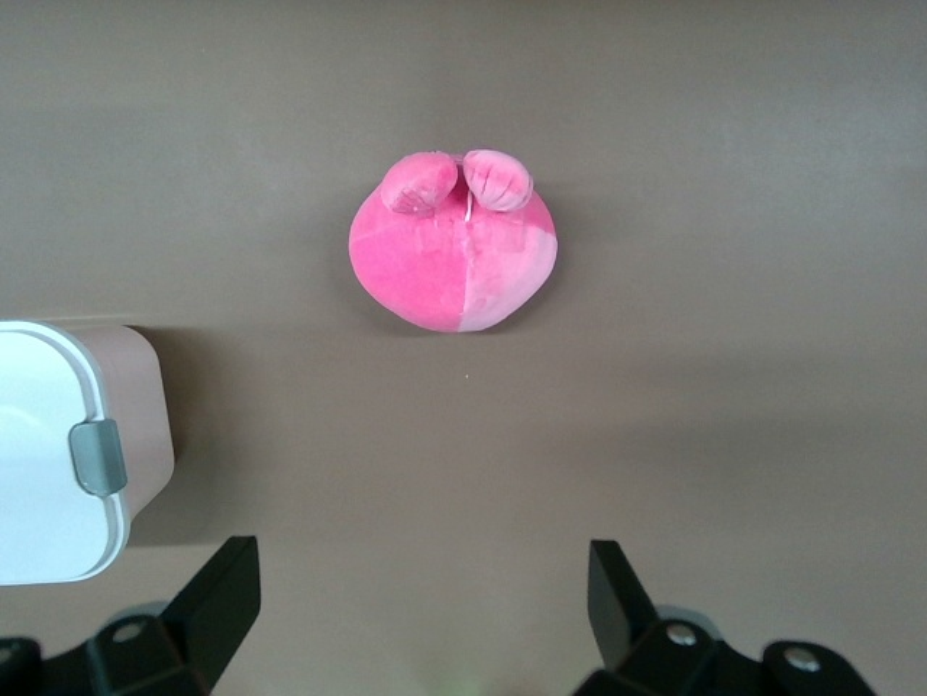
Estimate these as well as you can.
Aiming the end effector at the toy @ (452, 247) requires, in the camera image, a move up.
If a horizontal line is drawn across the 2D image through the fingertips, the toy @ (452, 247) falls above it.
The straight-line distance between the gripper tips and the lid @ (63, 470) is 44 cm.
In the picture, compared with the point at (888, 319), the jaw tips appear lower.
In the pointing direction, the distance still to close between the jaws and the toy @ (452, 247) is 30 cm.
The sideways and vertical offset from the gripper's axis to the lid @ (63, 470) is 32 cm left and 7 cm down.
